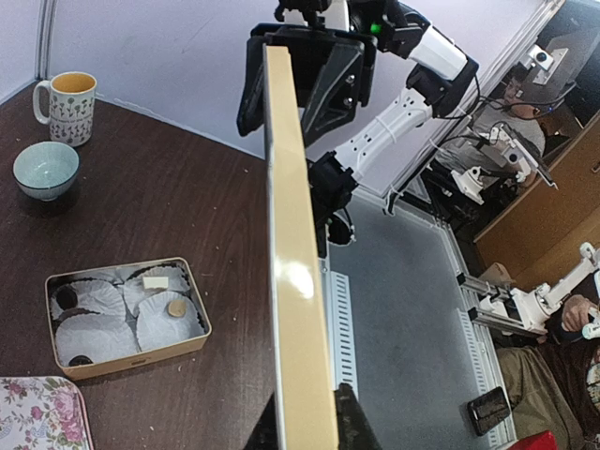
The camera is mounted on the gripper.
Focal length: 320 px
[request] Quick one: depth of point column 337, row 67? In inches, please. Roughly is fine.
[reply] Approx. 7 inches.
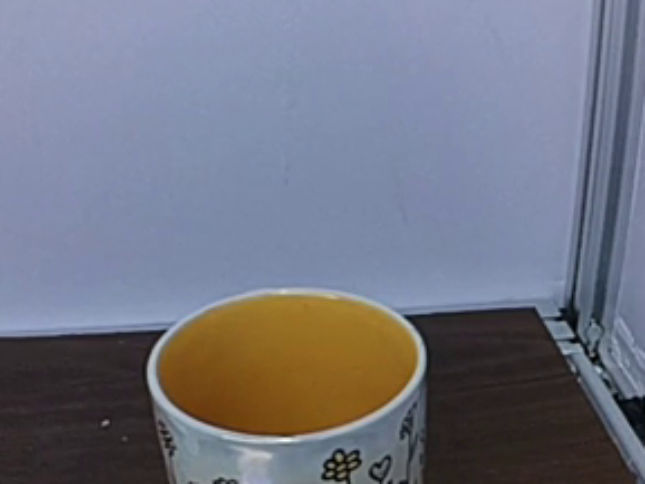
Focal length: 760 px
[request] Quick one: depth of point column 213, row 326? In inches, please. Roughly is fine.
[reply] Approx. 10 inches.
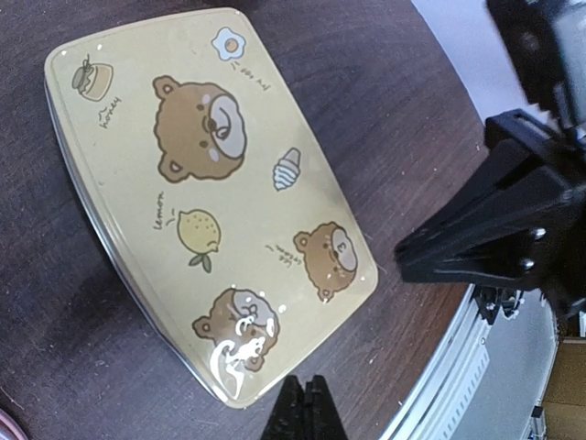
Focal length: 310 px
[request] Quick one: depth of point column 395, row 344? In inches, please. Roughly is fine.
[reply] Approx. 10 inches.
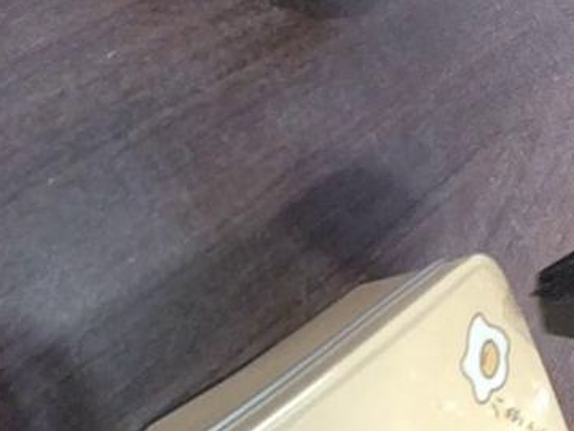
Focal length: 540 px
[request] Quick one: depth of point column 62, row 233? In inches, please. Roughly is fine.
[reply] Approx. 5 inches.
